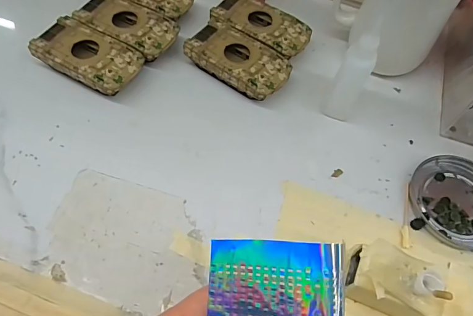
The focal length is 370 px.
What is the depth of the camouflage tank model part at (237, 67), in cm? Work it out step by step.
Edges: (195, 34), (282, 86)
Physical span ≈ 9.6 cm
Span in the image = √((282 − 195)² + (86 − 34)²) = 101 px
Distance = focal length × physical span / span in the image = 370 × 9.6 / 101 = 35.2 cm
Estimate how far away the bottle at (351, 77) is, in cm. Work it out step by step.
Edges: (371, 34), (334, 118)
Physical span ≈ 7.7 cm
Span in the image = √((371 − 334)² + (118 − 34)²) = 92 px
Distance = focal length × physical span / span in the image = 370 × 7.7 / 92 = 31.0 cm
